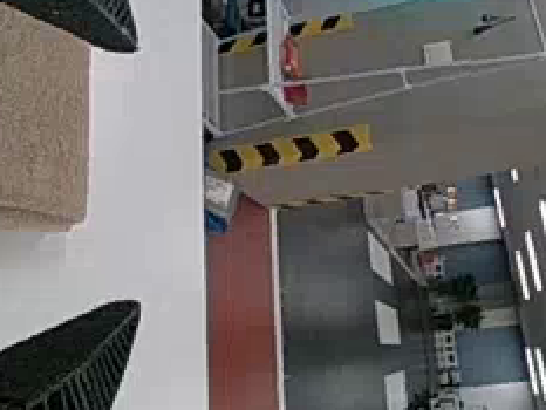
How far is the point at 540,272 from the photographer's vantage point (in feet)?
28.491

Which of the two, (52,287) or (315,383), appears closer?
(52,287)

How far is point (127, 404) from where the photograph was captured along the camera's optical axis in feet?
1.494

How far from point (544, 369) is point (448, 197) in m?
4.144

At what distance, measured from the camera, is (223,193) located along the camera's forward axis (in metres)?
2.311

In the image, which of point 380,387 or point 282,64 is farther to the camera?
point 380,387

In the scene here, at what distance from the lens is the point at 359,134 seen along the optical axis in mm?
2286

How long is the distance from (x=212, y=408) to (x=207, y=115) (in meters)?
1.278

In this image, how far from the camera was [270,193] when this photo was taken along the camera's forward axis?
2898 millimetres

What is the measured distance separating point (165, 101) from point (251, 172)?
2026 mm

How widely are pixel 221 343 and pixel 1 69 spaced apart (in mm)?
2158

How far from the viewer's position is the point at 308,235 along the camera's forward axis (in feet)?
13.093

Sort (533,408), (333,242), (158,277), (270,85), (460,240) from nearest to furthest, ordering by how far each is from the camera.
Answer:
1. (158,277)
2. (270,85)
3. (333,242)
4. (533,408)
5. (460,240)

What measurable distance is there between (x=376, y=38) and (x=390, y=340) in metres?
5.072

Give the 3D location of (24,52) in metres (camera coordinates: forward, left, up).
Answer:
(0.379, 0.175, 0.109)

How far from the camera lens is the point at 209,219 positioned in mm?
2323

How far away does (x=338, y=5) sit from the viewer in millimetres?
2485

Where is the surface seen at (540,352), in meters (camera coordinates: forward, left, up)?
(9.914, -5.436, -3.021)

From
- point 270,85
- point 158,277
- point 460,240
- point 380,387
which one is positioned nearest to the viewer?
point 158,277

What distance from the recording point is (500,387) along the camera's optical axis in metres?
10.773

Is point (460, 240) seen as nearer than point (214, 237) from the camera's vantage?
No

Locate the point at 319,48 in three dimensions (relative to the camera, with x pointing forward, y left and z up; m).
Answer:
(2.482, -0.236, 0.782)

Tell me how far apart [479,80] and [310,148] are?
0.822 m
